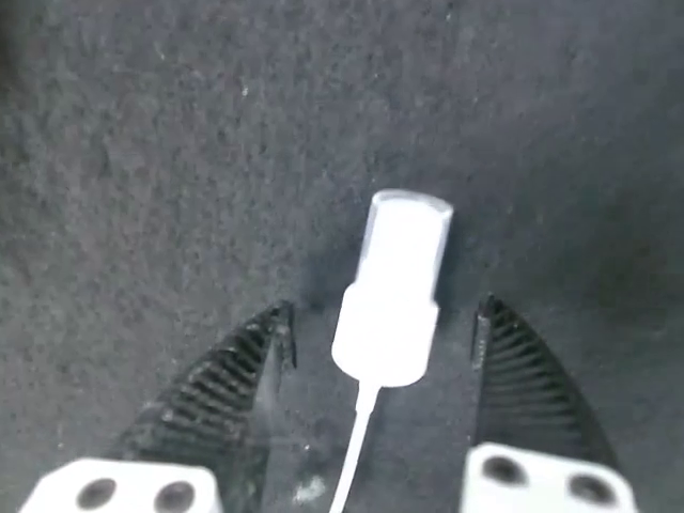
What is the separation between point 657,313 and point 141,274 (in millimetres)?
131

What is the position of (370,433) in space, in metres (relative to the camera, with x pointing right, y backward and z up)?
(0.010, -0.146, -0.055)

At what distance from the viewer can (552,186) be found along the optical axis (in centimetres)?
11.0

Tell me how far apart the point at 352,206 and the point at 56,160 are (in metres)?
0.070

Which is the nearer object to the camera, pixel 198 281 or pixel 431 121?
pixel 431 121

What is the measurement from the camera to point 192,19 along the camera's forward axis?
9.8cm

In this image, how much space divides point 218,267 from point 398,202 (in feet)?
0.160

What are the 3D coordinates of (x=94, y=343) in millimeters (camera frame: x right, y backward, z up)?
(-68, -137, -26)

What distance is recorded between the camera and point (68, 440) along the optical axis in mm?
150

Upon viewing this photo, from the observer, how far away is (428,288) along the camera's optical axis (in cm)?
11.8

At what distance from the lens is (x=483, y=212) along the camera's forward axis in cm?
11.4

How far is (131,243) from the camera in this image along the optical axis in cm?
12.2

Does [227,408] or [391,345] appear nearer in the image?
[227,408]

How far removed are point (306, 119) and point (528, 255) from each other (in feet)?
0.203

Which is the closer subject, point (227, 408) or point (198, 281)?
point (227, 408)

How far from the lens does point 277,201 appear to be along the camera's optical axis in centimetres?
11.6

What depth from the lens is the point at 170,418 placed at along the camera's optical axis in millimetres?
91

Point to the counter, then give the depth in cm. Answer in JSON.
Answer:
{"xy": [161, 160], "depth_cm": 11.2}
